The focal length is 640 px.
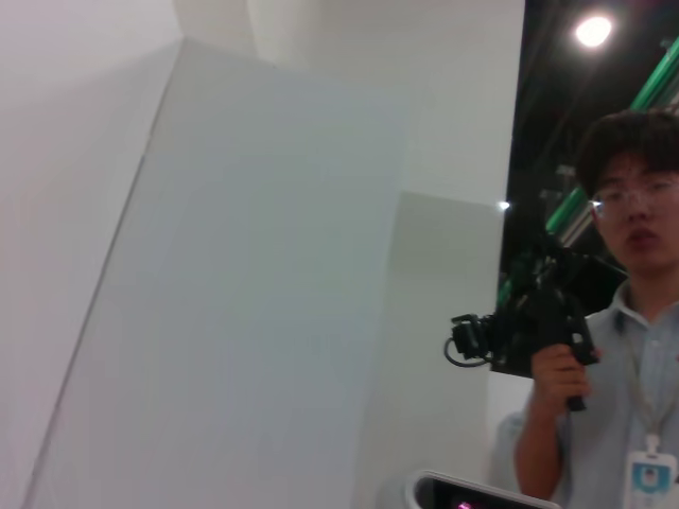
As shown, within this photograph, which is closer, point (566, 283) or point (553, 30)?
point (566, 283)

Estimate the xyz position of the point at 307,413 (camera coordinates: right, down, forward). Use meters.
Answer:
(-0.032, 0.196, 0.817)

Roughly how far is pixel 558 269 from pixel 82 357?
0.876m

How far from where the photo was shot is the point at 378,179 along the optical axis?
0.955 meters

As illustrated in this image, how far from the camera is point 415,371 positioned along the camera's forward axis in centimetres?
181.9

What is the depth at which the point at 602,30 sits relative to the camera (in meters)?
3.496

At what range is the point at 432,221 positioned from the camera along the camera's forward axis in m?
2.019

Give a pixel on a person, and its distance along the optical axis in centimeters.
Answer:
[626, 349], 102.4 centimeters

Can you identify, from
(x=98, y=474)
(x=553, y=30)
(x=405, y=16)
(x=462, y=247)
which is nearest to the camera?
(x=98, y=474)

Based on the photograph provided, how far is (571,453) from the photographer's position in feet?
3.398

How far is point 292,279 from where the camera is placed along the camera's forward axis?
88.4cm

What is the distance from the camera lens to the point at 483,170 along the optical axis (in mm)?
2103

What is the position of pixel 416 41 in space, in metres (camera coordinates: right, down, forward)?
(0.297, -0.765, 2.300)

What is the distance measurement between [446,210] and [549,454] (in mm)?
1102

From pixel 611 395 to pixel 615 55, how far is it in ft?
10.373

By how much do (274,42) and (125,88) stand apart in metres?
1.149

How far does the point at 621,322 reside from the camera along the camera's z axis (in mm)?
1058

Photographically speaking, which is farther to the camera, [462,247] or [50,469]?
[462,247]
